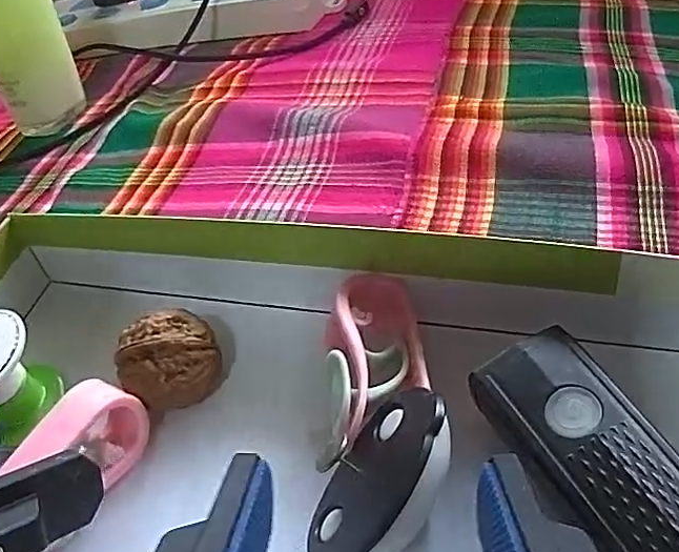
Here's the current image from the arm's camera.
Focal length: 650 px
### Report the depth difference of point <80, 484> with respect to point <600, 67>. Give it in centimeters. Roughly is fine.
About -14cm.

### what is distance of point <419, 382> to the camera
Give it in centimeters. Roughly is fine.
About 15cm.

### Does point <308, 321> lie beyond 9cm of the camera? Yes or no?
Yes.

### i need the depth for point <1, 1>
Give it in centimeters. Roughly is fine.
About 28cm.

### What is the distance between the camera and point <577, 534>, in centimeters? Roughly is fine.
About 9cm.

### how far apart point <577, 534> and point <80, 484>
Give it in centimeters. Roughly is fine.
About 11cm.

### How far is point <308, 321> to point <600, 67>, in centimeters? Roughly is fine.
About 19cm.

